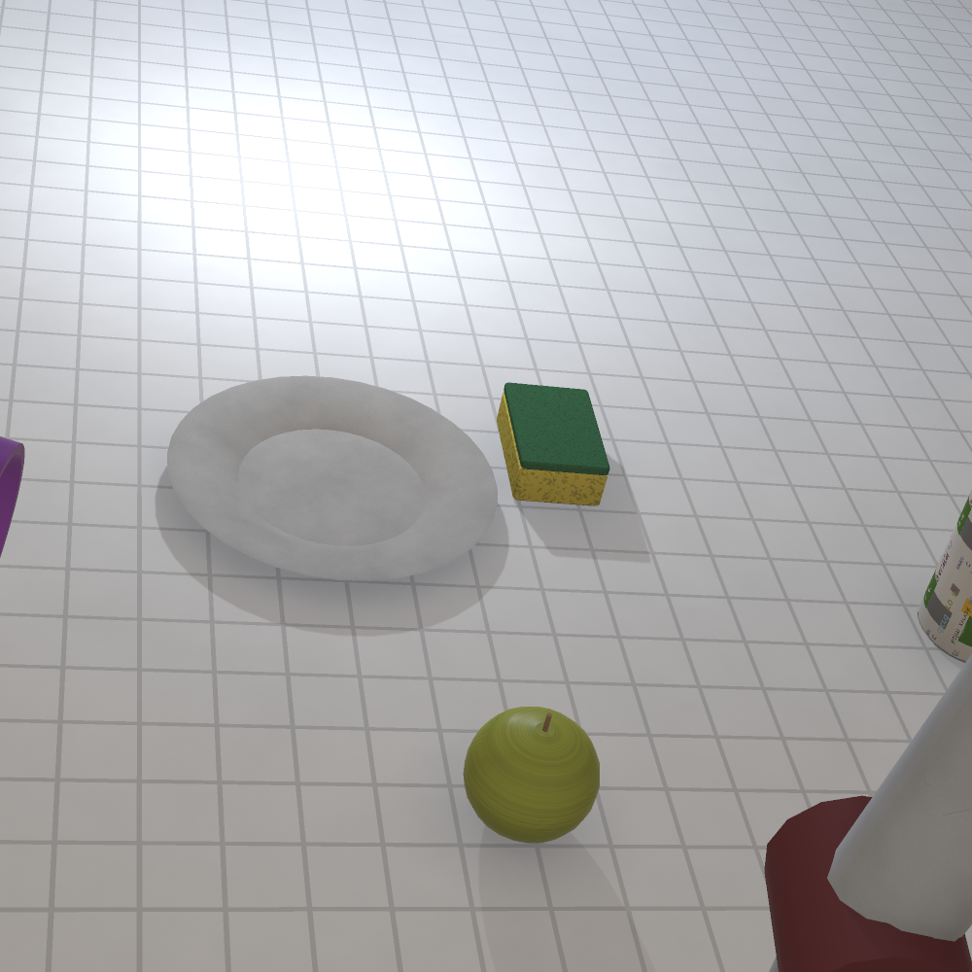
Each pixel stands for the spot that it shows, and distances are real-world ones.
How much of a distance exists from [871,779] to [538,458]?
276mm

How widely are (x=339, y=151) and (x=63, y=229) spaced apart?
0.873 feet

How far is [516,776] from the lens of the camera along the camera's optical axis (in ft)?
2.678

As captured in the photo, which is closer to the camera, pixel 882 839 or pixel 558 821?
pixel 882 839

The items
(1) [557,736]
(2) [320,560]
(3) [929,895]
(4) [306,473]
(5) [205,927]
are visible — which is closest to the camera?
(3) [929,895]

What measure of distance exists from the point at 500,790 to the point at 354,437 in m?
0.330

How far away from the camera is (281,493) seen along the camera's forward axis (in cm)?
102.7

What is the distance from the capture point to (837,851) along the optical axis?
0.609 meters

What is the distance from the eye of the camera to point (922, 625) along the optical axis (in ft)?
3.418

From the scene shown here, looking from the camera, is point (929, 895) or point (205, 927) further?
point (205, 927)

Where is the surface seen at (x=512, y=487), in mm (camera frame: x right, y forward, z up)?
(16, 1074, -1)

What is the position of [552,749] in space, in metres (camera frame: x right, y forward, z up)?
(0.031, 0.822, -0.125)

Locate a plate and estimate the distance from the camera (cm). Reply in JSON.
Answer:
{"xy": [331, 478], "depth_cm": 104.8}

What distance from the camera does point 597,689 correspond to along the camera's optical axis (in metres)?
0.951

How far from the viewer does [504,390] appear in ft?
3.663

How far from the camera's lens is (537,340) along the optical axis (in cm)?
122.6

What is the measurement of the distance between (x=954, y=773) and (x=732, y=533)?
0.543 m

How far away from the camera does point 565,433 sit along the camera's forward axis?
108.6 centimetres
